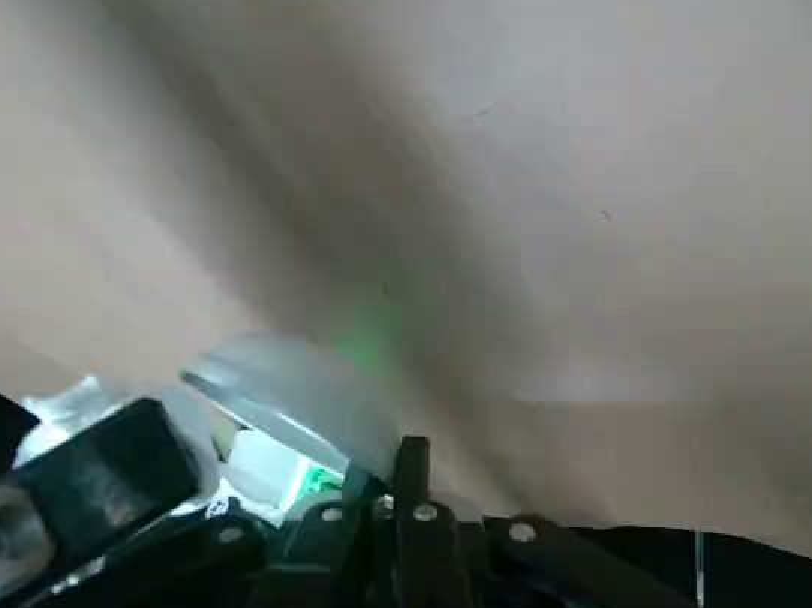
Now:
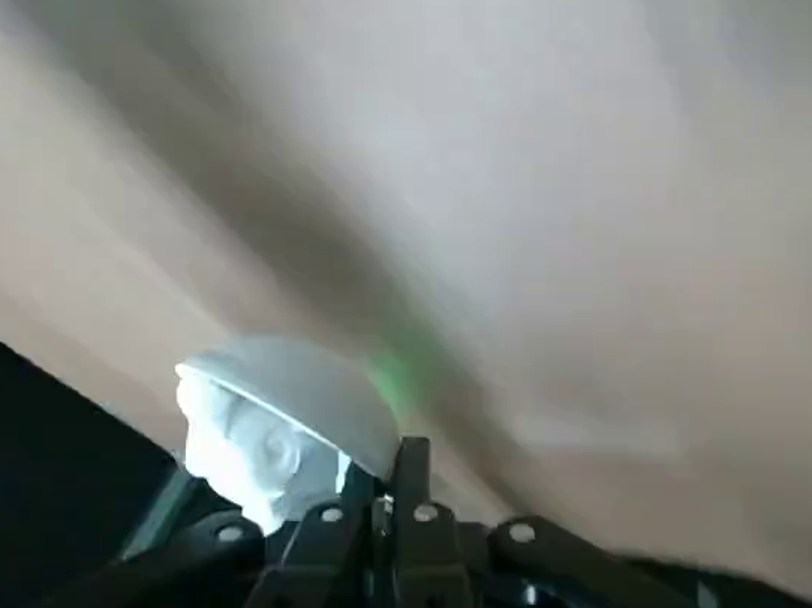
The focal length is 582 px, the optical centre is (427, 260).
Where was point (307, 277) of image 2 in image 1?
[300, 219]
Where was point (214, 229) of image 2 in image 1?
[189, 161]
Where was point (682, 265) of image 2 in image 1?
[762, 163]
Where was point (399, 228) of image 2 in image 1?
[423, 139]
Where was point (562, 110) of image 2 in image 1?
out of view
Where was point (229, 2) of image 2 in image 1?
out of view
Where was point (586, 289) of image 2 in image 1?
[640, 206]
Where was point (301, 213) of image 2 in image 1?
[302, 128]
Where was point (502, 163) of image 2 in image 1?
[566, 37]
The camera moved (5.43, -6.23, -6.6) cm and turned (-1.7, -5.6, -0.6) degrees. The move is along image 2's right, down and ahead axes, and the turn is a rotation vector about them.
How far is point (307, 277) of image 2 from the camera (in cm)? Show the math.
Same point in image 1: (300, 219)
Lens distortion: small
Corrected for the turn = (300, 219) rotated by (1.7, 5.6, 0.6) degrees = (359, 201)
Shift in y = 201 - 277 = -76 px
Pixels from centre = 201 - 260 = -59 px
Depth = (focal length * move down - pixels from centre * move ahead) / shift = (582 * (-6.23) - (-59) * (-6.6)) / (-76) = (-3625.86 - 389.4) / (-76) = -4015.26 / (-76) = 52.8 cm
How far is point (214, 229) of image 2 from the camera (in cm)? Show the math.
Same point in image 1: (189, 161)
Lens distortion: small
Corrected for the turn = (189, 161) rotated by (1.7, 5.6, 0.6) degrees = (253, 145)
Shift in y = 145 - 229 = -84 px
Pixels from centre = 145 - 260 = -115 px
Depth = (focal length * move down - pixels from centre * move ahead) / shift = (582 * (-6.23) - (-115) * (-6.6)) / (-84) = (-3625.86 - 759) / (-84) = -4384.86 / (-84) = 52.2 cm
